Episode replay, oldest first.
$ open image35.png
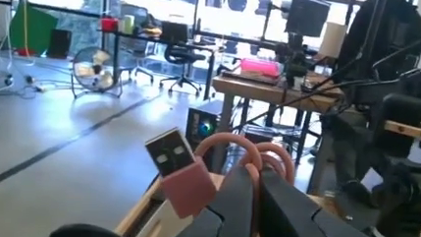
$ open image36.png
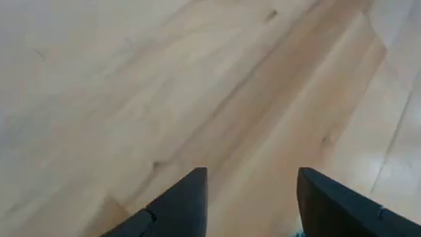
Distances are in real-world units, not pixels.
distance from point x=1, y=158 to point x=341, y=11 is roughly 0.26 m
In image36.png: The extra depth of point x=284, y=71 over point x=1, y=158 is 0.09 m.
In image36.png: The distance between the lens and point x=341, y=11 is 0.26 m.
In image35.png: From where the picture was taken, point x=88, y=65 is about 3.81 m away.
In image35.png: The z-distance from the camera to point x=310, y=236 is 0.06 m.
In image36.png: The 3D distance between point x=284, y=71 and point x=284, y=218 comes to 0.09 m.
